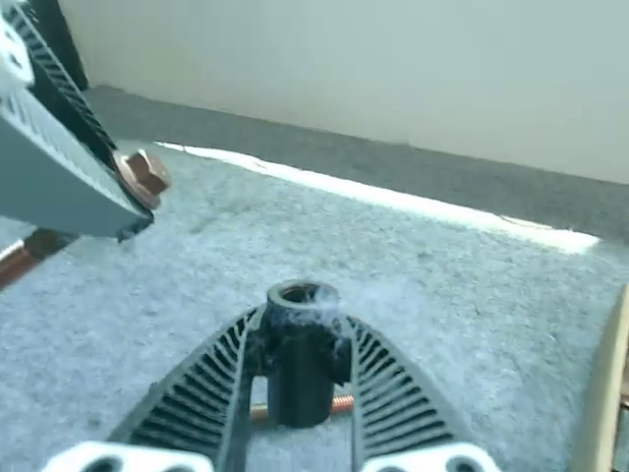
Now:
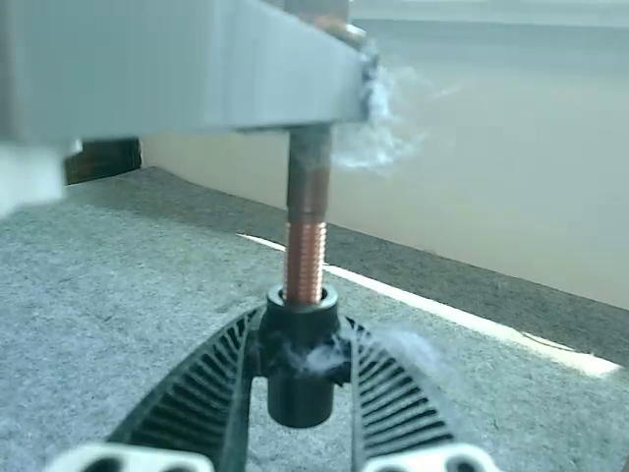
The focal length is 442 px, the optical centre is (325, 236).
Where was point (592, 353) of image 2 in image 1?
[571, 229]
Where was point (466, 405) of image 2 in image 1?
[447, 294]
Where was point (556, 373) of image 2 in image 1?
[536, 253]
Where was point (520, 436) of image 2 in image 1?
[501, 318]
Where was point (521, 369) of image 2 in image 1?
[501, 253]
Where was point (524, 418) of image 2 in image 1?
[505, 301]
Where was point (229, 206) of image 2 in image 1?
[190, 118]
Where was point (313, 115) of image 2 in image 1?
moved
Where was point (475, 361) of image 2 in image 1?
[455, 251]
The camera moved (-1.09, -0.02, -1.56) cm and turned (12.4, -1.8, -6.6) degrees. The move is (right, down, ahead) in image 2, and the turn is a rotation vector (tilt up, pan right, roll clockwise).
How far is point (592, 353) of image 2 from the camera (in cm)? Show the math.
In image 1: (571, 229)
Lens distortion: small
Without the rotation = (571, 229) rotated by (-12.4, 1.8, 6.6) degrees = (590, 357)
Parallax in y = 357 - 353 = 4 px, too small to triangulate
Depth ~ 35.8 cm
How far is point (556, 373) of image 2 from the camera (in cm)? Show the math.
In image 1: (536, 253)
Lens distortion: small
Without the rotation = (536, 253) rotated by (-12.4, 1.8, 6.6) degrees = (553, 379)
Parallax in y = 379 - 373 = 6 px, too small to triangulate
Depth ~ 33.5 cm
